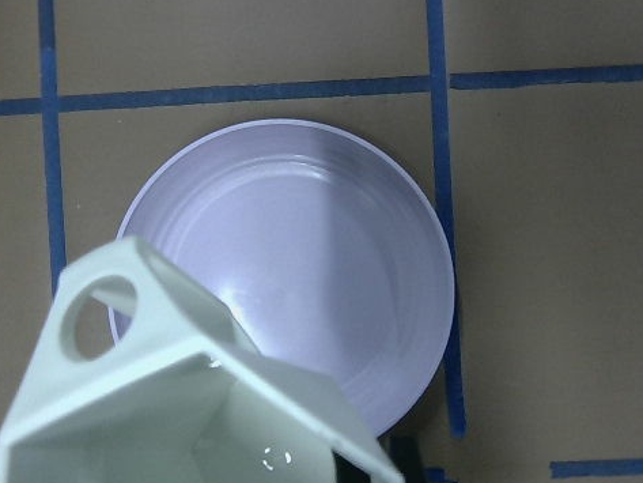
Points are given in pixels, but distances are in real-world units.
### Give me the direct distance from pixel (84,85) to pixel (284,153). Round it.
approx 5 in

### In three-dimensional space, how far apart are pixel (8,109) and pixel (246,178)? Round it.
It's about 6 in.

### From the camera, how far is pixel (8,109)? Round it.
About 15 in from the camera.

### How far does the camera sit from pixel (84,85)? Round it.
Depth: 15 in.

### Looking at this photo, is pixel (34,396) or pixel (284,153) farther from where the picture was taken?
Looks like pixel (284,153).

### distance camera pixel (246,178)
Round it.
Looks like 15 in.

